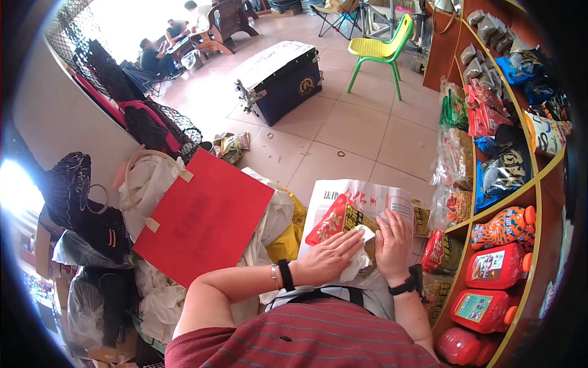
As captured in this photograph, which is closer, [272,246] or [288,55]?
[272,246]

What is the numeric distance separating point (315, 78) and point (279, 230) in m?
1.03

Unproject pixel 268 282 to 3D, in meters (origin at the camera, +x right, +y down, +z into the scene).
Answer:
(-0.046, 0.210, 0.334)

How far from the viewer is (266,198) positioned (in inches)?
27.95

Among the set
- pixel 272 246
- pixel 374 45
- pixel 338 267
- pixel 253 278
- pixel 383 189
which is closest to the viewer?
pixel 253 278

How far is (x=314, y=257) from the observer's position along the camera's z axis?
1.260ft

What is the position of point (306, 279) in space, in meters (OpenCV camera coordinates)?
(0.030, 0.211, 0.351)

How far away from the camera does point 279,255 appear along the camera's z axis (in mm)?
759

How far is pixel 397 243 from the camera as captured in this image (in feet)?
1.17

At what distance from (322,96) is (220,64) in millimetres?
1678

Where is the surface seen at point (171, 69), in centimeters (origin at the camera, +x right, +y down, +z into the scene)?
(-200.9, -180.5, 230.2)

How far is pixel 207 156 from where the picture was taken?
0.70 metres

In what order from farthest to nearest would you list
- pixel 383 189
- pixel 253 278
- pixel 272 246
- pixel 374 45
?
1. pixel 374 45
2. pixel 272 246
3. pixel 383 189
4. pixel 253 278

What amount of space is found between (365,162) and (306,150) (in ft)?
1.16

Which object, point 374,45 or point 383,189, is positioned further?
point 374,45

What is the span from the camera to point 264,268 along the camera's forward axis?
0.35m

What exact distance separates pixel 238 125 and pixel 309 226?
1.10 m

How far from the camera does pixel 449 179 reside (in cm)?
64.5

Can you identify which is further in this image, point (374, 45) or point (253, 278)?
point (374, 45)

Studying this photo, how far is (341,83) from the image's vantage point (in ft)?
4.34

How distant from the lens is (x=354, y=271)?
0.38 metres

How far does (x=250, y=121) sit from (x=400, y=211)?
119.9 centimetres

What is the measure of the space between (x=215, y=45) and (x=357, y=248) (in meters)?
2.75
